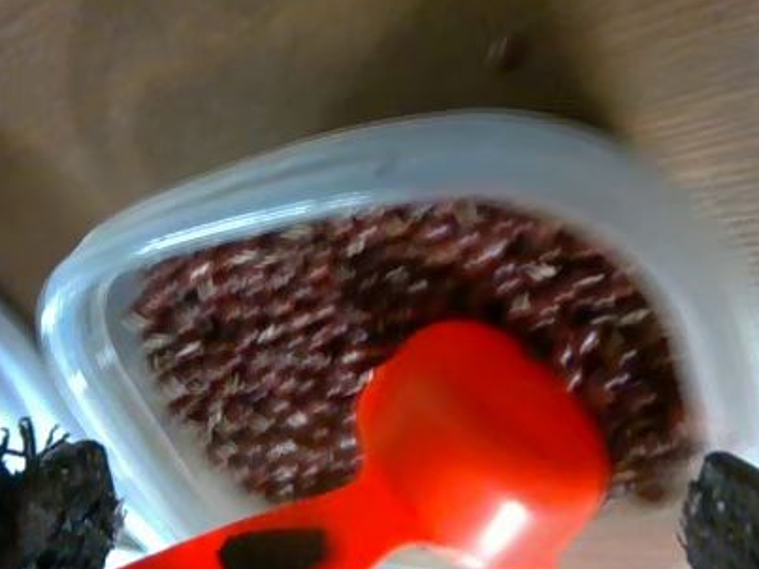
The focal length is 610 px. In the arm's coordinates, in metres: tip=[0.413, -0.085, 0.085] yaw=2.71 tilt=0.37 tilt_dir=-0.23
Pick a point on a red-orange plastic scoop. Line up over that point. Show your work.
Red-orange plastic scoop: at (481, 483)
Going straight down, the gripper lands at: (487, 320)
Offset right in the image ~ 0.007 m
Offset up in the image ~ -0.019 m
Image right, in the arm's axes = (cos(yaw), sin(yaw)) = (cos(2.71), sin(2.71)) = (-0.908, 0.418)
Image up, in the arm's axes = (-sin(yaw), cos(yaw)) = (-0.418, -0.908)
Move = offset right * image right + offset up * image up = 0.007 * (-0.908, 0.418) + (-0.019) * (-0.418, -0.908) = (0.002, 0.020) m
New position = tip + move = (0.413, -0.085) + (0.002, 0.020) = (0.415, -0.065) m
Length of the move = sqrt(0.002**2 + 0.020**2) = 0.02010 m
Lined up to begin with (within 0.02 m)? 0.02010 >= 0.02, so no
